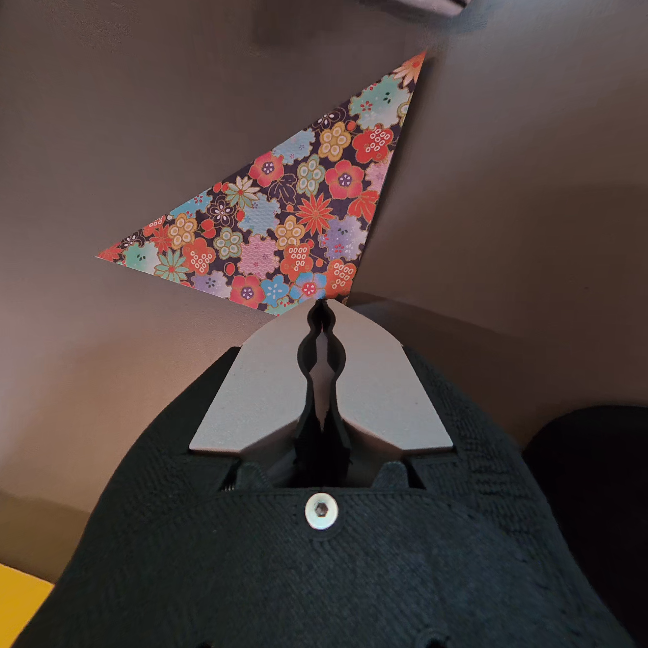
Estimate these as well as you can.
What's the straight distance from the spot at <576, 533> over to the spot at <337, 140>? In millimeters, please. Reply in plain English.
Answer: Measured in 3D, the distance from the spot at <576, 533> to the spot at <337, 140> is 208 millimetres.
From this vantage point, how far off is the spot at <392, 340>? In millimeters, please. Reply in plain English.
Answer: The range from the camera to the spot at <392, 340> is 98 millimetres.
Is the spot at <576, 533> more than 70 millimetres from where the picture was taken?
Answer: Yep.
Is the spot at <227, 295> or is the spot at <240, 523> the farther one from the camera? Reply in plain English.
Answer: Of the pair the spot at <227, 295> and the spot at <240, 523>, the one farther out is the spot at <227, 295>.
Does the spot at <435, 42> appear closer to the camera than the spot at <138, 99> in this picture?
Answer: Yep.
What's the depth of the spot at <337, 140> in this frame? In millimeters, please. Reply in plain English.
Answer: In camera coordinates, the spot at <337, 140> has a depth of 149 millimetres.
Can you measure the spot at <435, 42> to the spot at <240, 523>? In millimeters, please. Reply in plain English.
Answer: distance from the spot at <435, 42> to the spot at <240, 523> is roughly 219 millimetres
